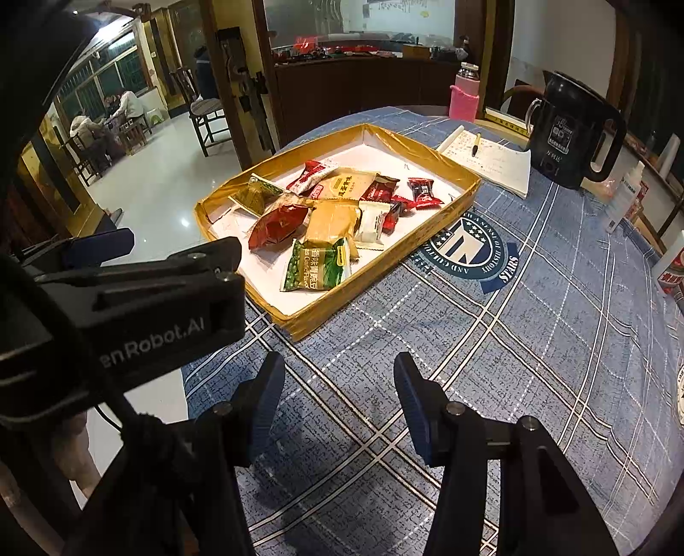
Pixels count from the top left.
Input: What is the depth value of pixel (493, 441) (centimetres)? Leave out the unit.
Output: 6.3
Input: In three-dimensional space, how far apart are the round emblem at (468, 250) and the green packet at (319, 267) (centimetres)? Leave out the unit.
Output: 17.4
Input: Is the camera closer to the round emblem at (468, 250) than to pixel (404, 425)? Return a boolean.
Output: False
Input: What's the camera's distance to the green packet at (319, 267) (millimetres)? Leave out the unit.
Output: 245
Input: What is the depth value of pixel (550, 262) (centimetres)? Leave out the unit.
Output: 26.5
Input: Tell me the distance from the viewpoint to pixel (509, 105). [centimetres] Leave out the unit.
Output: 118.3
